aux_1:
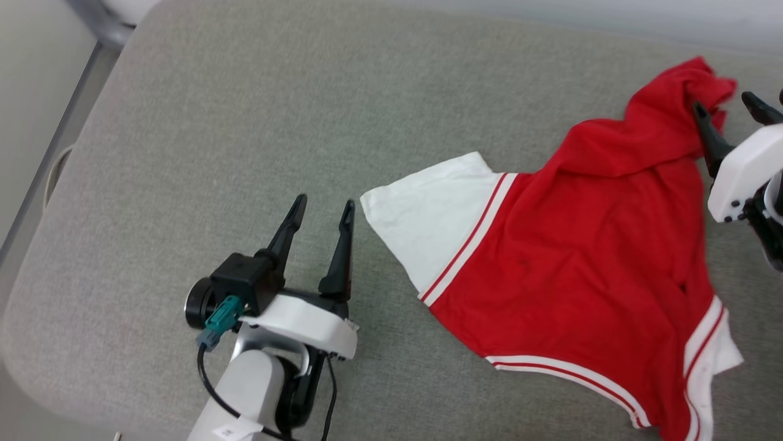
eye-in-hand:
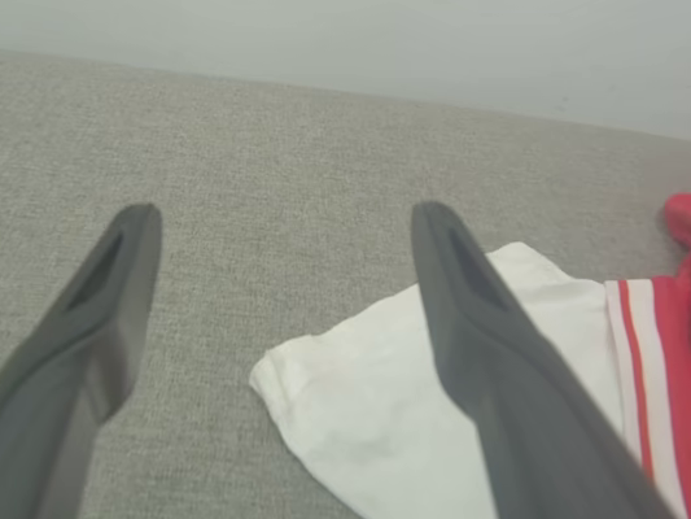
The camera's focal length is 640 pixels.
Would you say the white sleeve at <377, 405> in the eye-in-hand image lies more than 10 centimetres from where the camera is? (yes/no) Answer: yes
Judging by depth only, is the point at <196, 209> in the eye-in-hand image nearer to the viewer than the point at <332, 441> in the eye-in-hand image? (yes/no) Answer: no
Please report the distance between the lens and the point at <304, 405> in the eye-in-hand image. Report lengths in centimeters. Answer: about 20.1 centimetres
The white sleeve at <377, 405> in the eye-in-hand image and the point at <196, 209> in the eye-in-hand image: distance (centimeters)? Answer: about 12.0 centimetres
